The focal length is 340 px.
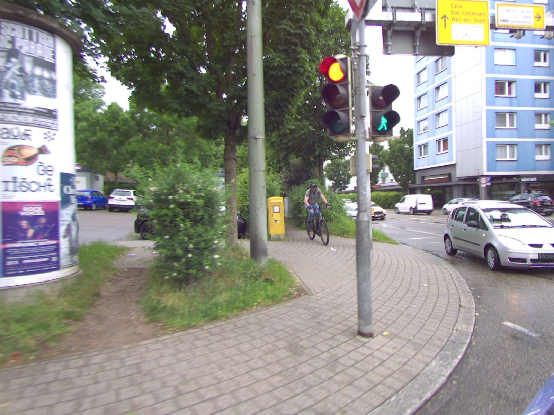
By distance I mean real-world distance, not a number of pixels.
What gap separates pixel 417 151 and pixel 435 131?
399 centimetres

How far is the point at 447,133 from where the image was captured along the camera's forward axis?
113ft

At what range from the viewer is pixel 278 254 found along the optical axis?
27.2 feet

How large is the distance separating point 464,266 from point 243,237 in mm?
7364

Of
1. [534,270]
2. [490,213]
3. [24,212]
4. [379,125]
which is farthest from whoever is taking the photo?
[490,213]

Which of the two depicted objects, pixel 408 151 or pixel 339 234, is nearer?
pixel 339 234

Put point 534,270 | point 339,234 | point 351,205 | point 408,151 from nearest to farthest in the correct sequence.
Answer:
point 534,270, point 339,234, point 351,205, point 408,151

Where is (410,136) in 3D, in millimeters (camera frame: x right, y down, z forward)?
(15873, -8095, 40210)

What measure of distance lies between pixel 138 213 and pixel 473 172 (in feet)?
110

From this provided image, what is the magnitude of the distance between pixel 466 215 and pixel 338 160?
6114 millimetres

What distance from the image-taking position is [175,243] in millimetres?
4419

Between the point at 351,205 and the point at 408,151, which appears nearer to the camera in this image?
the point at 351,205

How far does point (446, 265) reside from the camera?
27.2 ft

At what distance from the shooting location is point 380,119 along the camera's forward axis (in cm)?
365

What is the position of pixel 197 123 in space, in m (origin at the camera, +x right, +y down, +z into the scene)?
(-1.86, -1.90, 8.16)

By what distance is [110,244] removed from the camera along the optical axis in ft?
26.5

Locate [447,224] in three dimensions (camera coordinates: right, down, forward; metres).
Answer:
(5.38, 0.52, 10.64)

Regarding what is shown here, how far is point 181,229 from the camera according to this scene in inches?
176

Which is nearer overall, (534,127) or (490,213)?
(490,213)

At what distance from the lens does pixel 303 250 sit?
9037mm

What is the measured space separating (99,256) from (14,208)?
9.76 feet

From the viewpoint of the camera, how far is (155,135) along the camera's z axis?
33519 millimetres

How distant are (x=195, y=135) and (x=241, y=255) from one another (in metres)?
3.34
